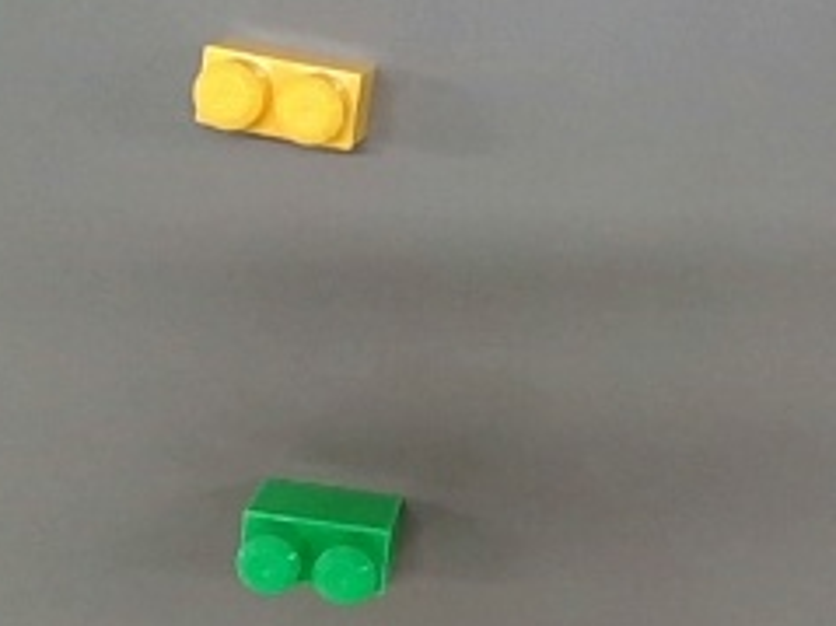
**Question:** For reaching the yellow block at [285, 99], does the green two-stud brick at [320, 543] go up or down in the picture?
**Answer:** up

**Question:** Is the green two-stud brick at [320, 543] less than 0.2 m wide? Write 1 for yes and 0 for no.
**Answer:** 1

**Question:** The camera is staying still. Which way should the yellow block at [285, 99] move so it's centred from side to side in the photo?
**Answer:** right

